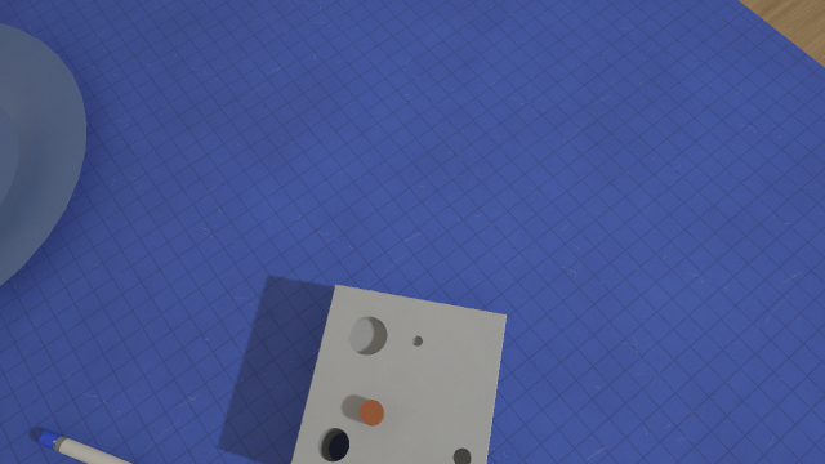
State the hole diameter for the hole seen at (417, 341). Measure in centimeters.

0.6

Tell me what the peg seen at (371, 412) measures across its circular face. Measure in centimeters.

1.2

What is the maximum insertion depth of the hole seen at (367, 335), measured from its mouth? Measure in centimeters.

0.6

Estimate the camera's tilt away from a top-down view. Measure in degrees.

22

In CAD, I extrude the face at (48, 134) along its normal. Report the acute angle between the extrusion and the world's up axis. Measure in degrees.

10

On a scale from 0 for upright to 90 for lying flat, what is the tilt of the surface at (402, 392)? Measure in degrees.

90

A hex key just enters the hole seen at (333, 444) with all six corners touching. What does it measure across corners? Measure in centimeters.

1.6

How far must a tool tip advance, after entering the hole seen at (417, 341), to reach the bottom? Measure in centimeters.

0.3

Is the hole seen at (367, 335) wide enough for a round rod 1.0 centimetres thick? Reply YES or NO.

YES.

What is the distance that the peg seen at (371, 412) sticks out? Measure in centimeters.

0.8

